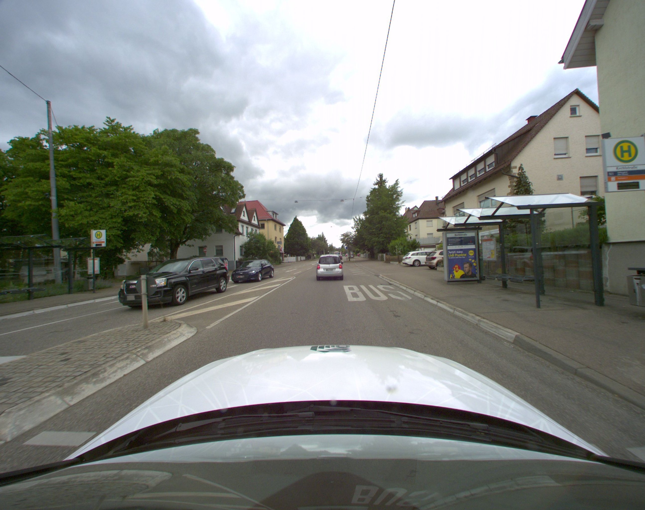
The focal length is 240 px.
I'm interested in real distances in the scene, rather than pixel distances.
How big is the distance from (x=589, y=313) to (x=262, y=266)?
15152 mm

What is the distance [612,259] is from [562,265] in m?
1.55

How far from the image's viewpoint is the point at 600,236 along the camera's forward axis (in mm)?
6748

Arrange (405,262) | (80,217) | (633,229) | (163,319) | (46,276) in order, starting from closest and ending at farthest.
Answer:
(163,319), (633,229), (80,217), (405,262), (46,276)

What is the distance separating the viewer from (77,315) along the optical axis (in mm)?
7917

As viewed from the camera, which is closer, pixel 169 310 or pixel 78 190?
pixel 169 310

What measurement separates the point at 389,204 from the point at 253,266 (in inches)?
1183

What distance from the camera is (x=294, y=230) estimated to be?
221 feet

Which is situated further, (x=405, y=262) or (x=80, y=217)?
(x=405, y=262)

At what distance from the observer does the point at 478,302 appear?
6.36 meters

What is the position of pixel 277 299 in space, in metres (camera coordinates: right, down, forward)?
(-1.70, 1.59, 8.37)

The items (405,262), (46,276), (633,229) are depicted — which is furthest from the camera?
(46,276)

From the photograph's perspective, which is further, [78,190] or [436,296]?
[78,190]

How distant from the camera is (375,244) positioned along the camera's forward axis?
40.9 metres

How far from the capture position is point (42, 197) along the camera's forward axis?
14.6 m

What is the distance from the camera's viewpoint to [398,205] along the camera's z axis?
40623 millimetres

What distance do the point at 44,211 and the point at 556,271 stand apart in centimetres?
2758

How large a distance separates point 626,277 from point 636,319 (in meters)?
0.80

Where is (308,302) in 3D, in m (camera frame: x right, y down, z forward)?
(-0.60, 1.55, 7.72)

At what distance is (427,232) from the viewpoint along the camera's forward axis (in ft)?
167

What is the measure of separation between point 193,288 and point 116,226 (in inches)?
457

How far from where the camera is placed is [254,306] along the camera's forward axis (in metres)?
7.29

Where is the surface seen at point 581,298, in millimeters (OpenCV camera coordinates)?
(6532, 1136, 6188)
